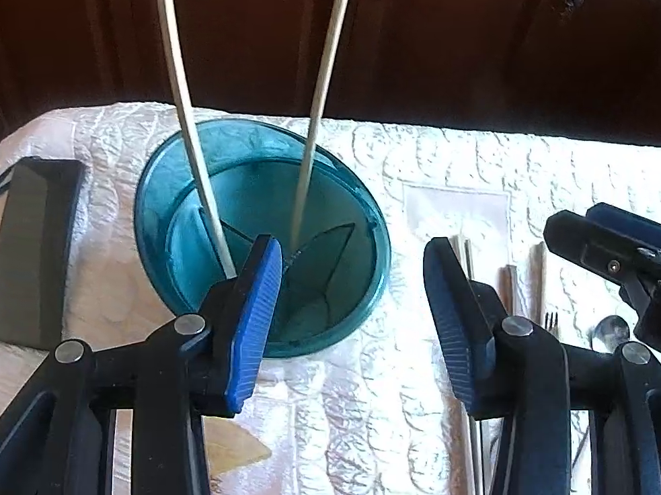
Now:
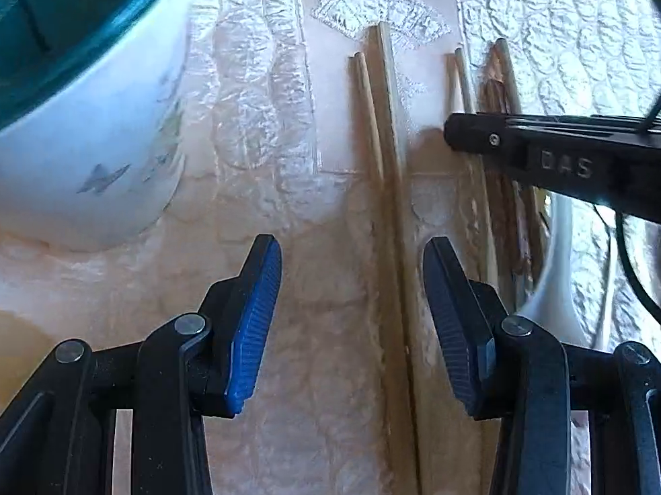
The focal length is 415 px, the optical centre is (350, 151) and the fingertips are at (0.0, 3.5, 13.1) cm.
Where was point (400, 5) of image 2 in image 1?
[469, 223]
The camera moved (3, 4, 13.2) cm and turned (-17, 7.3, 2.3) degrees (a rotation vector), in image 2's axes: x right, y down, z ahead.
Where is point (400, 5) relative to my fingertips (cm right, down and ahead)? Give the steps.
Match in image 1: (469, 223)
Lens distortion: too large to triangulate
Depth ≈ 23.4 cm
Right of the camera ≈ 3.0 cm
Down from the camera ≈ -8.7 cm
Offset = (right, down, depth) - fingertips = (3.0, -8.7, 23.4) - (0.0, 3.5, 13.1) = (3.0, -12.2, 10.3) cm
If I closed now, would that point be between the fingertips? no
